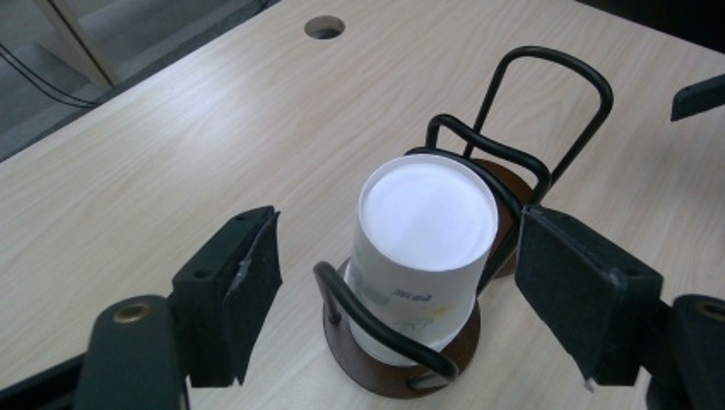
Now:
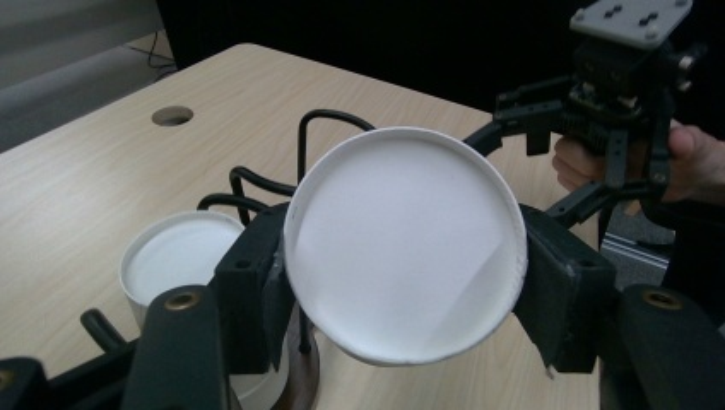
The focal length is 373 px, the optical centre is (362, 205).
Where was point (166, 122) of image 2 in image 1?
[316, 33]
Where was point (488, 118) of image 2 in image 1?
[699, 53]
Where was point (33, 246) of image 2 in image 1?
[213, 156]
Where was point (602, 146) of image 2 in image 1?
out of view
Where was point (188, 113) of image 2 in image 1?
[339, 24]
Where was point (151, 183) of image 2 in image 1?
[309, 102]
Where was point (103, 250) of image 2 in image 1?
[271, 167]
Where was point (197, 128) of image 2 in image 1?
[350, 43]
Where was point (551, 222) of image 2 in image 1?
on the gripper
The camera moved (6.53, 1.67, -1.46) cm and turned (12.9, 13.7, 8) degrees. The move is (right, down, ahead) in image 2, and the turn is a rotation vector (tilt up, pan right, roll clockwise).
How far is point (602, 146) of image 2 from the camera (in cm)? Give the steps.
In image 1: out of view, so can't triangulate
Depth ≈ 25.1 cm
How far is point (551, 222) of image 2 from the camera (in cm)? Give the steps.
In image 1: it moves with the camera, so can't triangulate
Depth ≈ 8.7 cm
